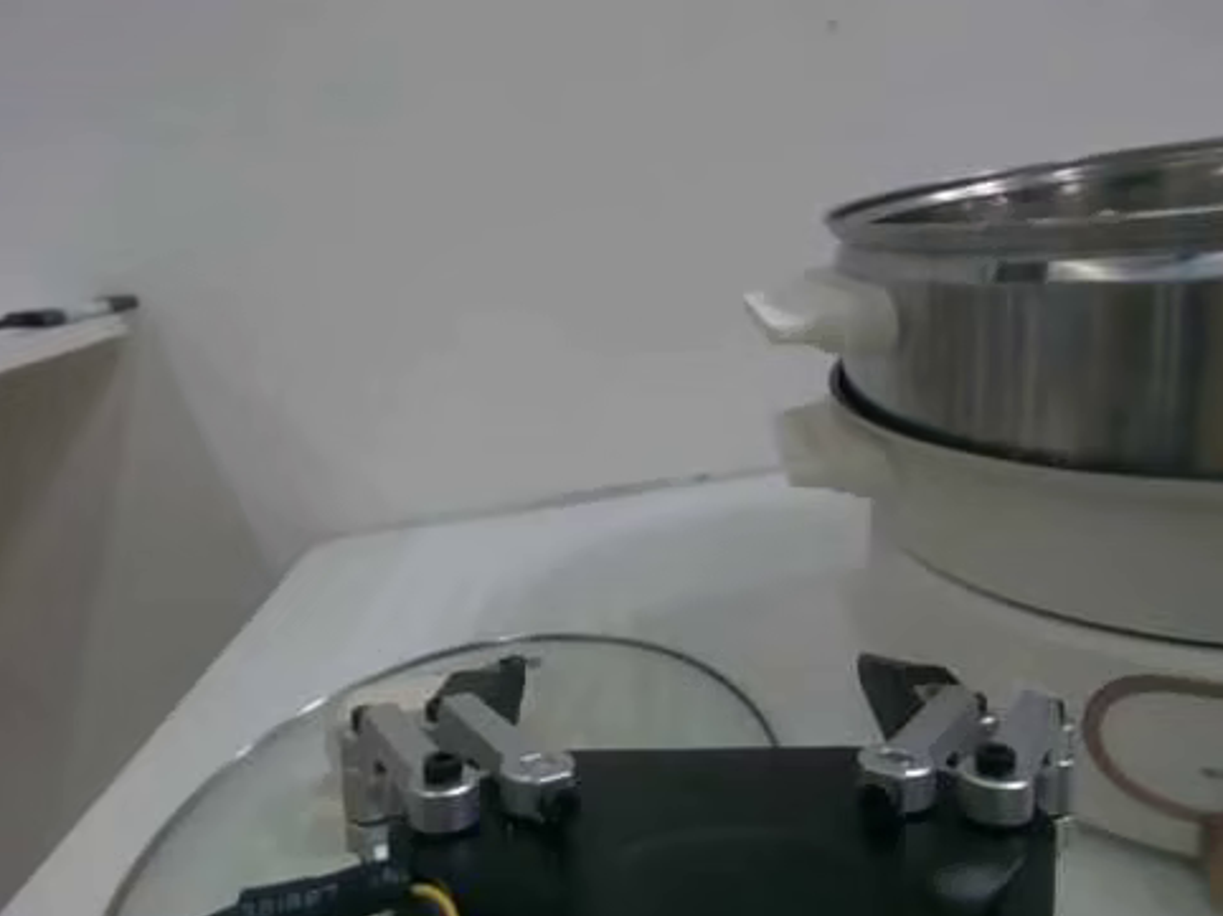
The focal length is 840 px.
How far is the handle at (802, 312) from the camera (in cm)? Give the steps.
True size ≈ 5.6 cm
Endpoints: (749, 312), (894, 312)
Size in pixels = 894 - 749 = 145 px
Distance = focal length · true size / size in pixels = 840 · 5.6 / 145 = 32.4 cm
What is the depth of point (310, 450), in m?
0.674
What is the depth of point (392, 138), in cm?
59.6
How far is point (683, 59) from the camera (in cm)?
58.1
